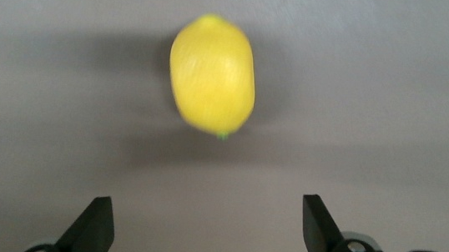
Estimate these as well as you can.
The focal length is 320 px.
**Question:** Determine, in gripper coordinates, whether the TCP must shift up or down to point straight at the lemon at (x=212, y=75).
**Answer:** Up.

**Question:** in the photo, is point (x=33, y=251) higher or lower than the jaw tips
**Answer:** Lower.

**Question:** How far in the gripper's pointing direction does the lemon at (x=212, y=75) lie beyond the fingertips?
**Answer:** Approx. 4.6 cm.

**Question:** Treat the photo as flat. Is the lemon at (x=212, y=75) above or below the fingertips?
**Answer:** Above.

